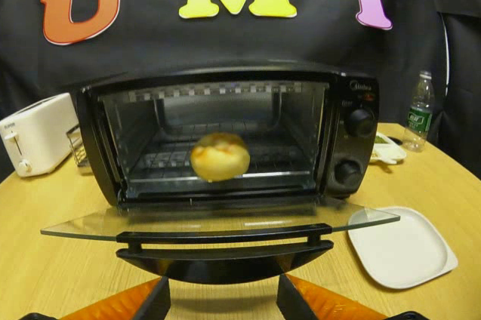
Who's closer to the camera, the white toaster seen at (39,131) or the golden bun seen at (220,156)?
the golden bun
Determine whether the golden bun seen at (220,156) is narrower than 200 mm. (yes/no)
yes
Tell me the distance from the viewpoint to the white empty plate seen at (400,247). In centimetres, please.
approximately 21.8 cm
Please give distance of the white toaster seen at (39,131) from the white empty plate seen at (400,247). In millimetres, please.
approximately 602 mm
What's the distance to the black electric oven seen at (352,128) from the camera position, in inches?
approximately 8.6 in
